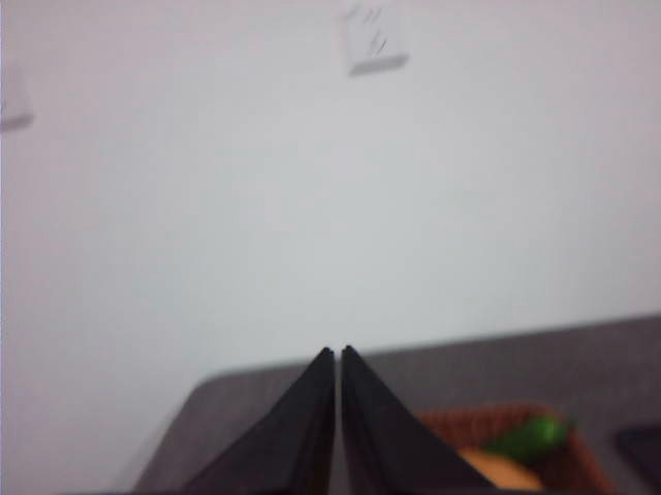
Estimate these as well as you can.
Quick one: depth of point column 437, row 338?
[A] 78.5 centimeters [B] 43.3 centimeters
A
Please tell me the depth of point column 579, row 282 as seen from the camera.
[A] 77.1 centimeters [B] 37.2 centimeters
A
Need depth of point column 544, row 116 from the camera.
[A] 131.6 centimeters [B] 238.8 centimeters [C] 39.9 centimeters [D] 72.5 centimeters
D
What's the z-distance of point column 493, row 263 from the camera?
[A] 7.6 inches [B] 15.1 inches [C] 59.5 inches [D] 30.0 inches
D
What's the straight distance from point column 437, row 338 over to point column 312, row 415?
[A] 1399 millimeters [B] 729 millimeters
B
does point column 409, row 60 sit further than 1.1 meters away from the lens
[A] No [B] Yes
A
